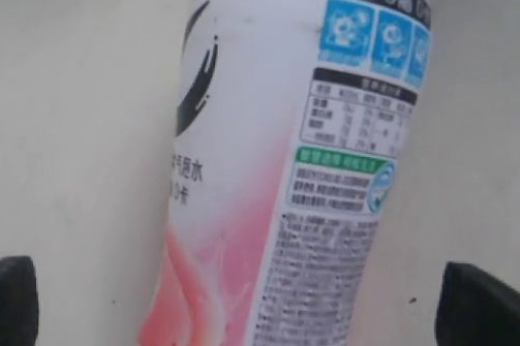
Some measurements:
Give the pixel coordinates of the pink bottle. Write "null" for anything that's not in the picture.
(263,194)
